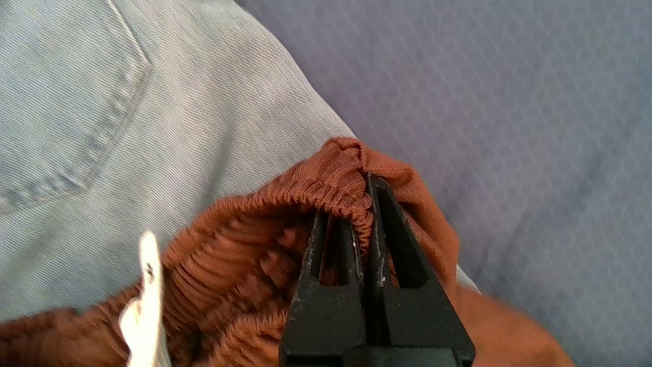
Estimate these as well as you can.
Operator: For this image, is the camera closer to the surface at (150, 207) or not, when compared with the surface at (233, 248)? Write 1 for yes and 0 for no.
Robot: 0
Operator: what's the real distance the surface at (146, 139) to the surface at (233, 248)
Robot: 8.7 cm
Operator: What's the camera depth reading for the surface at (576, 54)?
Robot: 16.3 cm
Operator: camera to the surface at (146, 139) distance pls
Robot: 18.1 cm
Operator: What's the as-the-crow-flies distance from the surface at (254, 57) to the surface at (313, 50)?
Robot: 3.2 cm
